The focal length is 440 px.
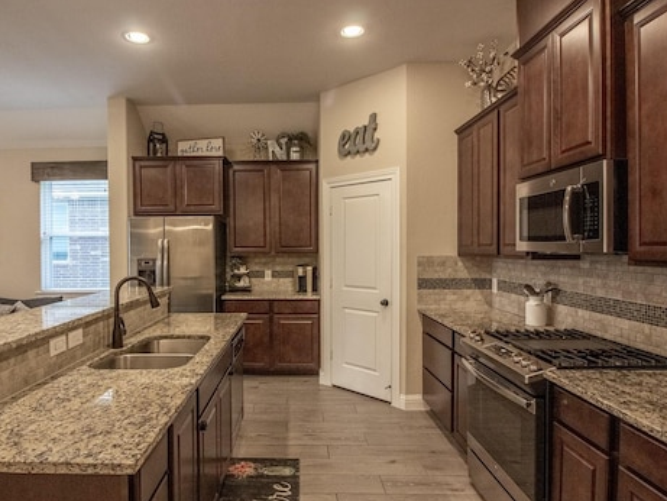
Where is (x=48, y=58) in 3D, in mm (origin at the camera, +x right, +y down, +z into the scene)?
(-2358, -1585, 3421)

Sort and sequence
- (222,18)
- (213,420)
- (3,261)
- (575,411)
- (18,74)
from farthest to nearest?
(3,261), (18,74), (222,18), (213,420), (575,411)

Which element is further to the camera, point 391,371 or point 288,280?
point 288,280

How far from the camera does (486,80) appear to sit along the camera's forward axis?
11.1 ft

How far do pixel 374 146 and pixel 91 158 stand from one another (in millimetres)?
3541

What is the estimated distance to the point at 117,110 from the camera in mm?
4446

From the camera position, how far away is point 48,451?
40.2 inches

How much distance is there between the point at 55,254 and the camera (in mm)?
5150

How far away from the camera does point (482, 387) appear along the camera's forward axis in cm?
244

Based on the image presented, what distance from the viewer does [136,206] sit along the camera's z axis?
463cm

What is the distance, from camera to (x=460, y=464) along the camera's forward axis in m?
2.93

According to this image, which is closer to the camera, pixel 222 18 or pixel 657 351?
pixel 657 351

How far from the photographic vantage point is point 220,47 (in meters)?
3.39

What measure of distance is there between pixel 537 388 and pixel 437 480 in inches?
45.2

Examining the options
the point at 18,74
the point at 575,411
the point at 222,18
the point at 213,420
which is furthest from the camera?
the point at 18,74

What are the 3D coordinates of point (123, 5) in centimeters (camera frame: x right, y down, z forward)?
(-136, -158, 273)

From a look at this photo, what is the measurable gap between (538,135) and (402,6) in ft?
4.21

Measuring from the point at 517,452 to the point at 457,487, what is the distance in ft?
2.39

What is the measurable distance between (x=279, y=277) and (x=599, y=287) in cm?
344

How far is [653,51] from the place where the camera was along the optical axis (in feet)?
5.79

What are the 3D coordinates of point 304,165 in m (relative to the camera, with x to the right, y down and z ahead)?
(-0.34, -0.95, 4.93)

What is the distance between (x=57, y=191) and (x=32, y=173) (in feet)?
1.15

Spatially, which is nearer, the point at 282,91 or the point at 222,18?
the point at 222,18
